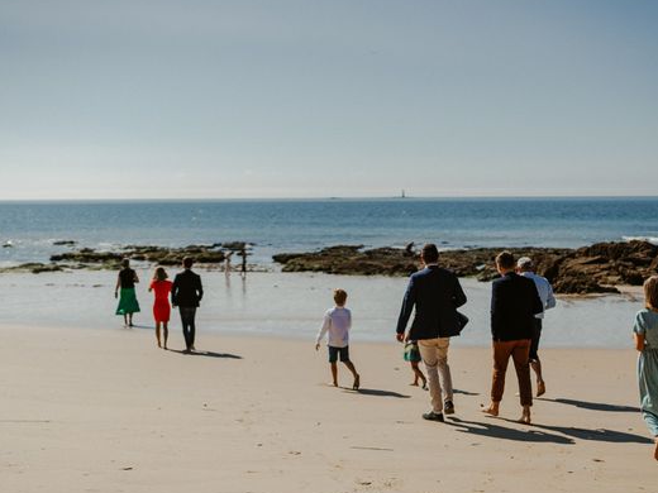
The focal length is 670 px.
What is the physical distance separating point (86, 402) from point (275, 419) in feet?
7.38

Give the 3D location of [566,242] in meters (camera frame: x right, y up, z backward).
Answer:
(21.12, 0.38, -59.95)

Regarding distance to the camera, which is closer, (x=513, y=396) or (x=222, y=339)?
(x=513, y=396)

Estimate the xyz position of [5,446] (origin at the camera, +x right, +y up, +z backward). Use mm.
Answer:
(-2756, -1711, -5693)

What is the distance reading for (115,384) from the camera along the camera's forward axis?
29.4 ft

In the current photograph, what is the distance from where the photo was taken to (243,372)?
1049cm

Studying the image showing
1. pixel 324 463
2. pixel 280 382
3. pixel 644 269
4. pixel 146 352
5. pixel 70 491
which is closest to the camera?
pixel 70 491

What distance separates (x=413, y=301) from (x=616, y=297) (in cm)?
1813

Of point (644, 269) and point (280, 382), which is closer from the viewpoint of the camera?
point (280, 382)

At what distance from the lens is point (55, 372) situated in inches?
381

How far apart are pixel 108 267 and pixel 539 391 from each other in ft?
104

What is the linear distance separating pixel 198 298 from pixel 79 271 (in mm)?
24617

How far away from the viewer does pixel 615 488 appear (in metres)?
5.08

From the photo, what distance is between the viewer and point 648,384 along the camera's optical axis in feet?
19.4

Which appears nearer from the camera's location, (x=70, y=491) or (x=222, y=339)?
(x=70, y=491)

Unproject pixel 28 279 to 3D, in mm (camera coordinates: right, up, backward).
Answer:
(-13529, -1514, -30089)

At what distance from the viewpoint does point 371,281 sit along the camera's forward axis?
1195 inches

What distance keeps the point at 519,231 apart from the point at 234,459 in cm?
7422

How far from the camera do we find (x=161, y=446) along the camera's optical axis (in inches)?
232

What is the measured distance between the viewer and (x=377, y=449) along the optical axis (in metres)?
6.05

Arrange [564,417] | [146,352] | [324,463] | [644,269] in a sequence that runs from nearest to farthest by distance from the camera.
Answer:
[324,463] < [564,417] < [146,352] < [644,269]

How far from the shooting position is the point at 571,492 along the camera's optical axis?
498 cm

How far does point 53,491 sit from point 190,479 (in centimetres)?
95
